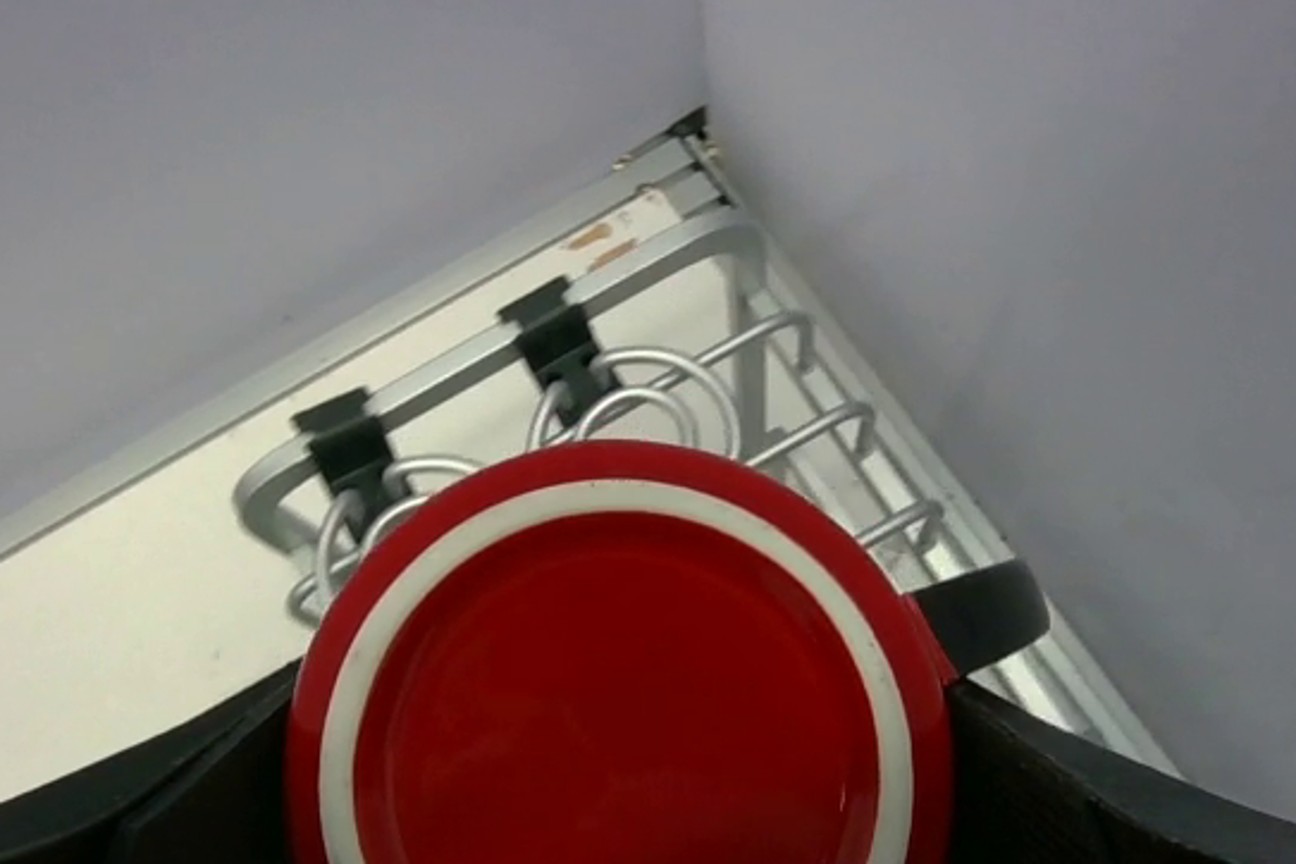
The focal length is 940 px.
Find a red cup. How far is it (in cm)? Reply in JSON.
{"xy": [619, 762], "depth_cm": 11.1}
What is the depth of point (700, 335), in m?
0.50
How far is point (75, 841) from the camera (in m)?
0.07
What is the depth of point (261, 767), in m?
0.11
